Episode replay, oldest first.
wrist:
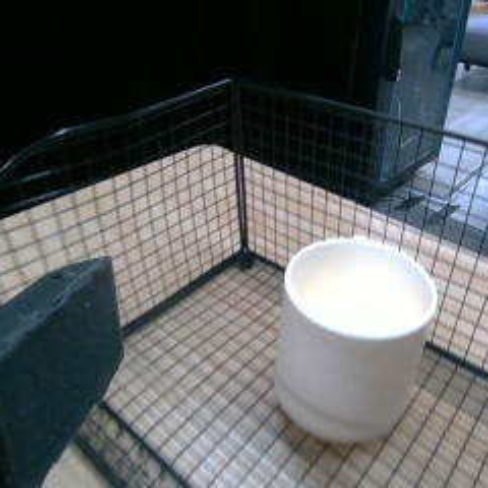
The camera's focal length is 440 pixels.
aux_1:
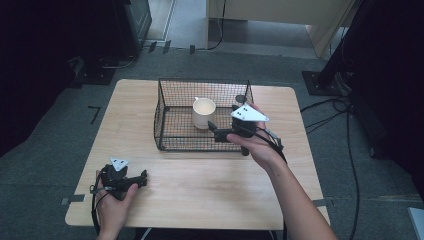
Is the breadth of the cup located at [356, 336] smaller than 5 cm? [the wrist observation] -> No.
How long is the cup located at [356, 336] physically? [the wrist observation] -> 11.6 cm.
